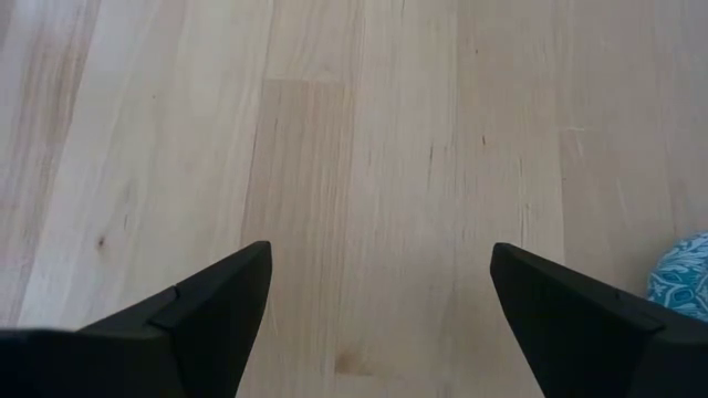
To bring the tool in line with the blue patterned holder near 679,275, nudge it right.
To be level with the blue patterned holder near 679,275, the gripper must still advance 2 centimetres.
